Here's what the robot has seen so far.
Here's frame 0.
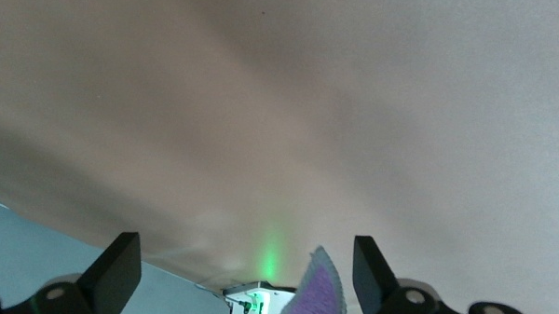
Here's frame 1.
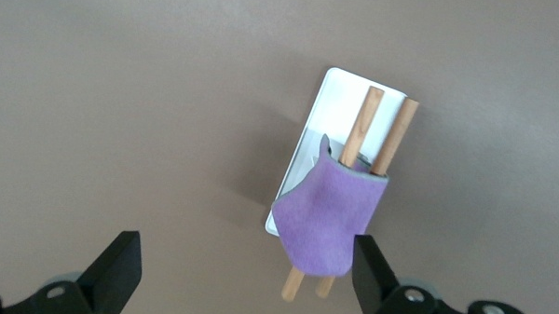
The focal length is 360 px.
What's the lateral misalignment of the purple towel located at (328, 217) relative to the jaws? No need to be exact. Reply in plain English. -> The sideways correction needed to align the end effector with the purple towel located at (328, 217) is 7 centimeters right.
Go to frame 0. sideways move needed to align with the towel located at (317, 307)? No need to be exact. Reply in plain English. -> Centering the tool tip on the towel located at (317, 307) calls for a sideways translation of 3 centimeters right.
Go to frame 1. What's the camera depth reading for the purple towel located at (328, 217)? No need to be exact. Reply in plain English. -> The camera depth at the purple towel located at (328, 217) is 35 centimeters.
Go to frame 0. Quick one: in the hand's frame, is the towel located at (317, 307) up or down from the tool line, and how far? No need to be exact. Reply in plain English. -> In end-effector coordinates, the vertical delta from the gripper's pointing axis to the towel located at (317, 307) is 3 centimeters down.
